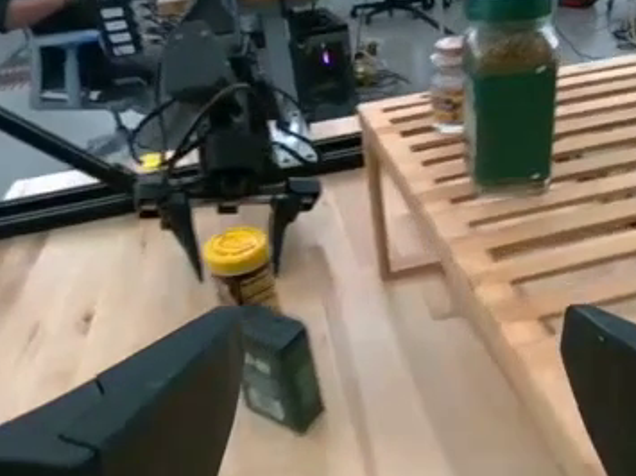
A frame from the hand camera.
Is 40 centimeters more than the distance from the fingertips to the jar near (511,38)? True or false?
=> True.
